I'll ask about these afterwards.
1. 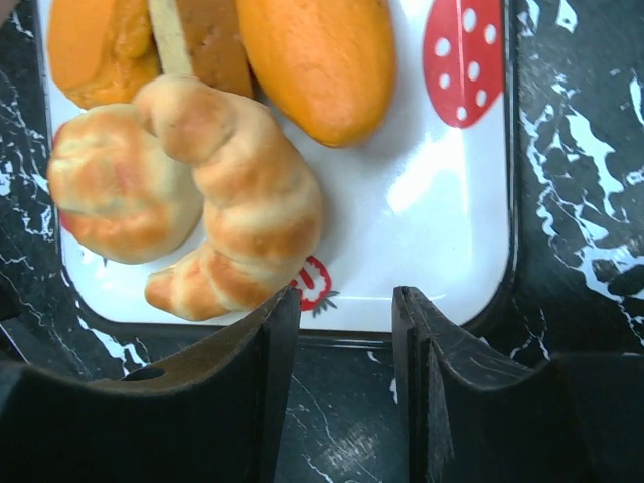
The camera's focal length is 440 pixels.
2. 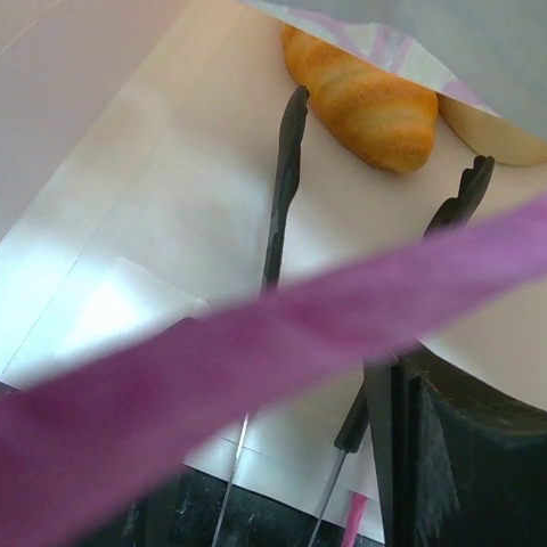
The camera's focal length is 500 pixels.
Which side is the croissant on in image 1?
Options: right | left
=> left
